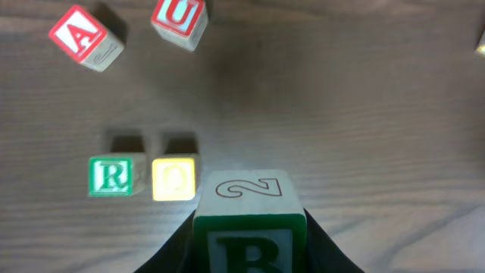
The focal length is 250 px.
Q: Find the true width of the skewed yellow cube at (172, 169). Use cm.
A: My estimate is 3.1 cm.
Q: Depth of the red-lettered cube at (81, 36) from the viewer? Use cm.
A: Looks like 16.9 cm.
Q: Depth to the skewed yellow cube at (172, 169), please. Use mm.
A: About 177 mm.
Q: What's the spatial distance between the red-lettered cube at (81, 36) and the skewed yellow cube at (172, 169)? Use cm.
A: The distance is about 11.1 cm.
